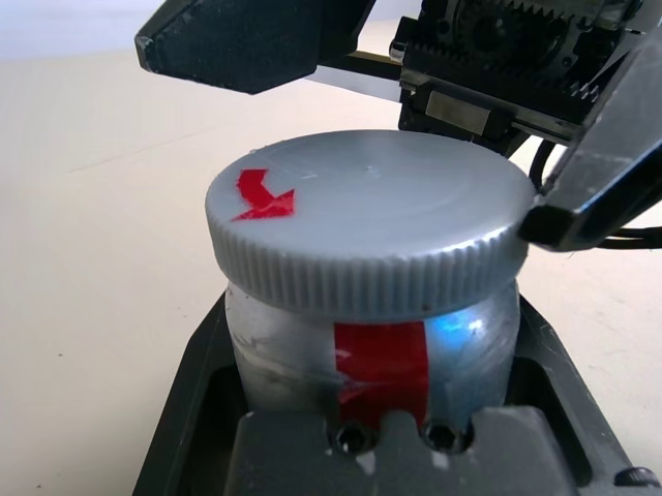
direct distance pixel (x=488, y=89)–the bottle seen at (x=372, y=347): 10 centimetres
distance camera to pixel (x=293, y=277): 6 centimetres
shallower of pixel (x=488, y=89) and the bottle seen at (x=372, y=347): The bottle seen at (x=372, y=347)
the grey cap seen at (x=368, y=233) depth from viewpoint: 6 centimetres
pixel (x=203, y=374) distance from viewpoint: 8 centimetres
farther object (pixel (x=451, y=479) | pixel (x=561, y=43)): Pixel (x=561, y=43)
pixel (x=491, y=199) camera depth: 7 centimetres
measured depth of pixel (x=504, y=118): 12 centimetres
